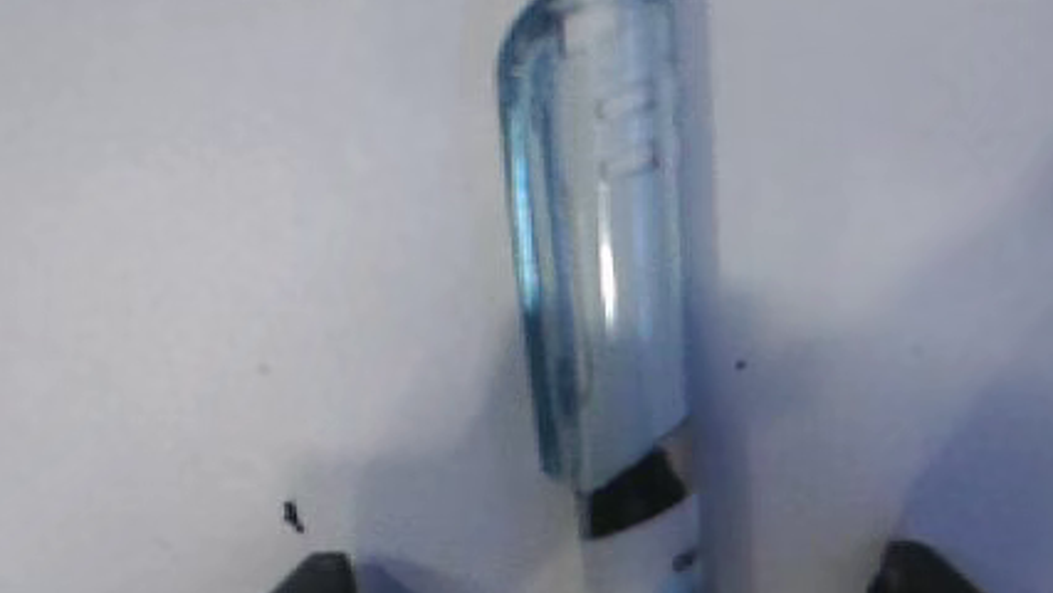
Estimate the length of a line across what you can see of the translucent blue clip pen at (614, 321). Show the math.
Physical span ≈ 1.5 cm
Edges: (520, 326), (685, 319)
Apparent span = √((685 − 520)² + (326 − 319)²) = 165 px
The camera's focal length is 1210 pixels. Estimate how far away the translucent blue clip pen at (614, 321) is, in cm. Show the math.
Distance from the camera = focal length × physical span ÷ apparent span = 1210 × 1.5 ÷ 165 = 11.0 cm
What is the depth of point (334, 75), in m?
0.11
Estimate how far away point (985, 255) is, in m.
0.11
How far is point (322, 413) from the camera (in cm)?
12.1
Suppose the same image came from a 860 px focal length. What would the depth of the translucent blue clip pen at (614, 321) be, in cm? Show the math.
Distance from the camera = focal length × physical span ÷ apparent span = 860 × 1.5 ÷ 165 = 7.8 cm
